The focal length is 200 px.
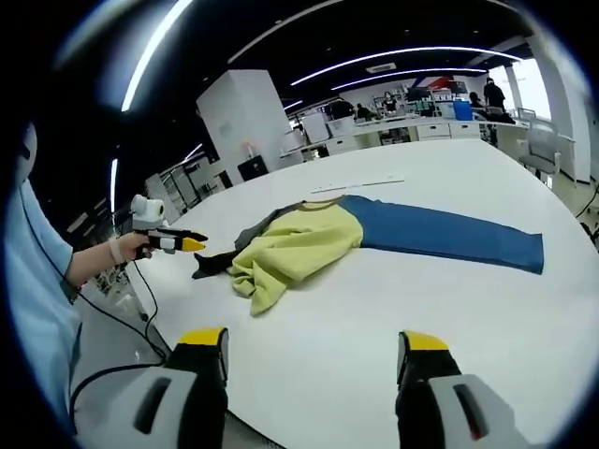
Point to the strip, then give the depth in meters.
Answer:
(356, 185), 0.542 meters

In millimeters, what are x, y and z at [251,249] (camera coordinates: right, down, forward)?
(-99, 16, 328)

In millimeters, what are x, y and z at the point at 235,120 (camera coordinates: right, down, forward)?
(-1176, -1903, 2559)

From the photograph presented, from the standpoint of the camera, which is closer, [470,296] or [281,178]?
[470,296]

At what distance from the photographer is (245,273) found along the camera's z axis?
0.315 meters

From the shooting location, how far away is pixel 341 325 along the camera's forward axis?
190mm

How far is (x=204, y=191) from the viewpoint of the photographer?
5.015 meters

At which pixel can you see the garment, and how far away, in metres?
(299, 245), 0.314 metres

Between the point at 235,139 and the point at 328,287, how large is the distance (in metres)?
3.261

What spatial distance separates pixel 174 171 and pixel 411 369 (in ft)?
20.973

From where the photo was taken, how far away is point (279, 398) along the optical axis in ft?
0.467

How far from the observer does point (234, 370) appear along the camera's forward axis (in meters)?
0.183

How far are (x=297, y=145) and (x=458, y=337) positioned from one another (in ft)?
9.433

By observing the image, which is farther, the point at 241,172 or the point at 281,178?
the point at 241,172

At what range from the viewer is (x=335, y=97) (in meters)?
4.886

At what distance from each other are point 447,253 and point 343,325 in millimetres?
168

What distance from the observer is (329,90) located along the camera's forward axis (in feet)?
15.553

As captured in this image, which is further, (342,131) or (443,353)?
(342,131)

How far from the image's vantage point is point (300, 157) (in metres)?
3.144
